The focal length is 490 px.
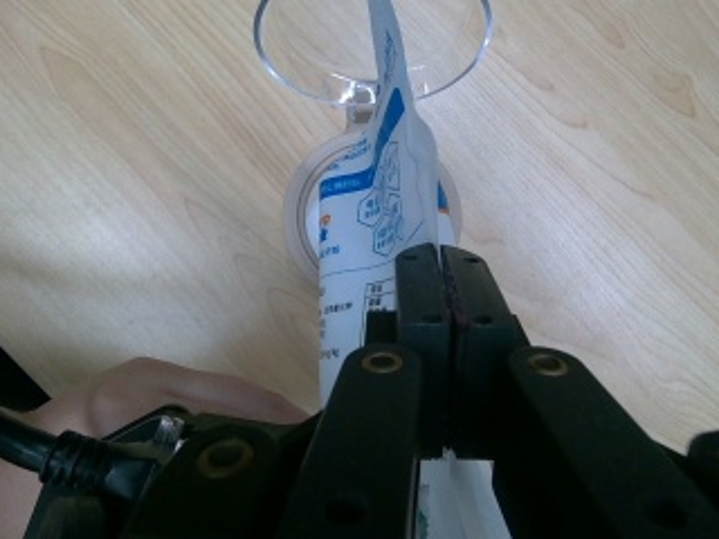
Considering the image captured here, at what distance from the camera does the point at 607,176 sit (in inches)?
12.25

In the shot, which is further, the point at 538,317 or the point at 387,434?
the point at 538,317

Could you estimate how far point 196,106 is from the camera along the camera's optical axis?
0.311 metres

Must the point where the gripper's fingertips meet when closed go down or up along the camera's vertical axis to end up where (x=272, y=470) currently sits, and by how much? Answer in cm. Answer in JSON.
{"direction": "down", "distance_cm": 1.8}

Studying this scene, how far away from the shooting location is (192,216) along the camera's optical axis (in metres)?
0.309

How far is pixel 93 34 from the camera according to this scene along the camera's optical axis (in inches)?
12.27

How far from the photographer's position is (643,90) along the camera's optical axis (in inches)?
12.31

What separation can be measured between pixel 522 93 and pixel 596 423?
296mm

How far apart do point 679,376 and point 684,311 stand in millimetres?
43

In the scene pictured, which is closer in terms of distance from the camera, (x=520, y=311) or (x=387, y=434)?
(x=387, y=434)

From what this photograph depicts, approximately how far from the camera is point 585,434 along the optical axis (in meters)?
0.059

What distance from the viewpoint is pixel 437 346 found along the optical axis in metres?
0.083

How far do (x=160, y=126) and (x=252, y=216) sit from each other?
7.9 centimetres

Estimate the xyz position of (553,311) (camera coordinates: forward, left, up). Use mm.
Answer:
(308, -126, -27)

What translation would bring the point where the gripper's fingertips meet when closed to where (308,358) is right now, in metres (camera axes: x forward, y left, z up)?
(0.195, 0.048, -0.049)

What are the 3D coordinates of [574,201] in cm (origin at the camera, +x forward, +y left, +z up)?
(31.0, -14.1, 4.5)

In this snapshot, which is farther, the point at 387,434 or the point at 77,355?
the point at 77,355

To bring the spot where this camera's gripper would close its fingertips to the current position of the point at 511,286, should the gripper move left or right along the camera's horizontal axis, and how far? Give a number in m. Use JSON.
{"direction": "right", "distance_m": 0.081}

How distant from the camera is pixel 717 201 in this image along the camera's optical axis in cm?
31.1

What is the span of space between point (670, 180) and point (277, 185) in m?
0.259

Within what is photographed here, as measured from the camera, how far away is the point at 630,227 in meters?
0.310

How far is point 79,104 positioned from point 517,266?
0.291m

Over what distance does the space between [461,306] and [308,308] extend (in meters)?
0.225

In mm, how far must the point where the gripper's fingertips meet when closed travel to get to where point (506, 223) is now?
216

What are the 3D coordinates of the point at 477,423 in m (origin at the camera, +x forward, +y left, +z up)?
(0.085, -0.021, -0.027)
